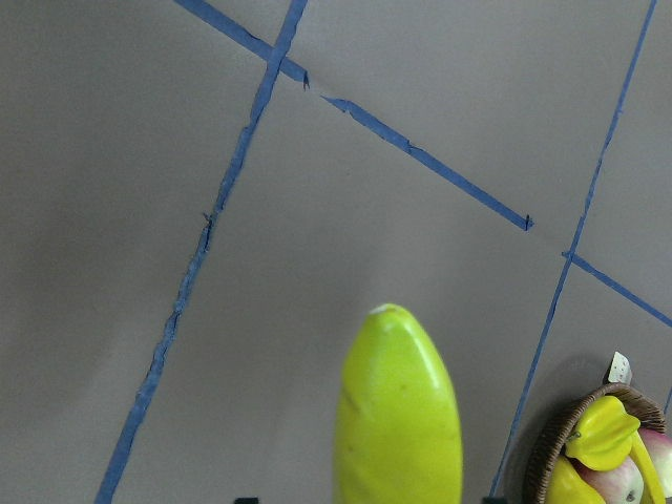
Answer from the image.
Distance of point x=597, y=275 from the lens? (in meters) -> 0.583 meters.
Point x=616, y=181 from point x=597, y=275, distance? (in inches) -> 4.5 inches.
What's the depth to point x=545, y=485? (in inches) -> 19.7 inches.
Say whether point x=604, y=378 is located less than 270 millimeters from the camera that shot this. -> No.
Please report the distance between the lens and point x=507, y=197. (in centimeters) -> 46.5 centimeters.
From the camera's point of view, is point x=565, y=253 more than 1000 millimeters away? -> No.
